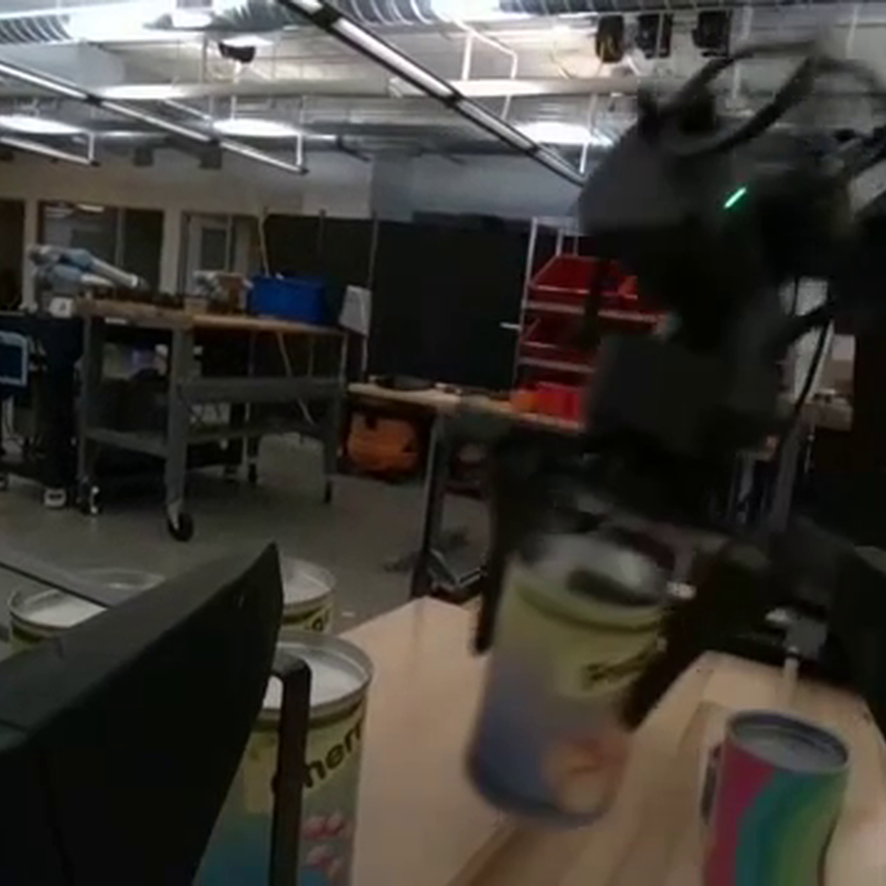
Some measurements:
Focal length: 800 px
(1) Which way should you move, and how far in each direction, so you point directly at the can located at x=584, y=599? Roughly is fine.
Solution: 0.02m right, 0.10m down
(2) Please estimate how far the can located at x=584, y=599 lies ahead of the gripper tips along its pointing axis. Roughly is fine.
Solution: Roughly 0.16m
